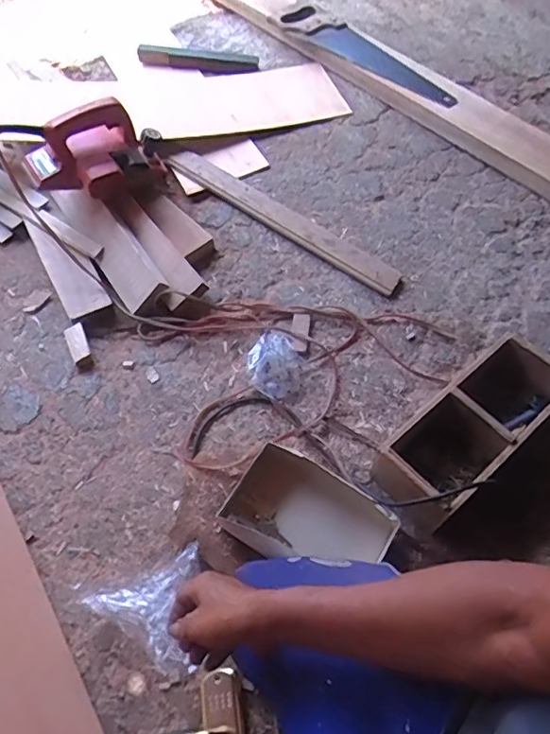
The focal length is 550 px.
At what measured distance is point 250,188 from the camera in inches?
43.80

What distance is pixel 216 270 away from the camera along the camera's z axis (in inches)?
40.57

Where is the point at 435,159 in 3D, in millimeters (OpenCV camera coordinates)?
(344, -446, 1174)

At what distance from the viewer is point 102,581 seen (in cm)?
75.5

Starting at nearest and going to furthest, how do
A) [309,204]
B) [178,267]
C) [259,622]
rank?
1. [259,622]
2. [178,267]
3. [309,204]

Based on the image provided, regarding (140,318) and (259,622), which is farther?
(140,318)

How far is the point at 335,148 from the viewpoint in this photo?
1202mm

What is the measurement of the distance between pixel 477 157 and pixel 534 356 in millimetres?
564

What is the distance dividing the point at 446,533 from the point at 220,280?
58.3cm

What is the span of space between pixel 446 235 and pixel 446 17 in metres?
0.76

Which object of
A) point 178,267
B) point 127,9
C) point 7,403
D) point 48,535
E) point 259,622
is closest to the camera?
point 259,622

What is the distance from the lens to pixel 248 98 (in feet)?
4.06

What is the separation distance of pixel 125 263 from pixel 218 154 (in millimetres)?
359

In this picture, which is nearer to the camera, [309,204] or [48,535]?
[48,535]

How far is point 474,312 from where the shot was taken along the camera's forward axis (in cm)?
99.2

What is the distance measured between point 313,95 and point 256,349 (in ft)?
2.27

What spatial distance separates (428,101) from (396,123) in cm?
7.9

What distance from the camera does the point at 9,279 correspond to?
3.344 feet

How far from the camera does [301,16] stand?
1.32m

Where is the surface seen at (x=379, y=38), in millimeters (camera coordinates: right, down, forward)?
(264, -829, 1378)

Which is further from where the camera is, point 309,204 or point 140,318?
point 309,204

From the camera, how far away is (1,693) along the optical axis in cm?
54.6

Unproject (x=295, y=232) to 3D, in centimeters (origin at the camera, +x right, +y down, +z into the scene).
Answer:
(3.9, -25.8, 104.8)
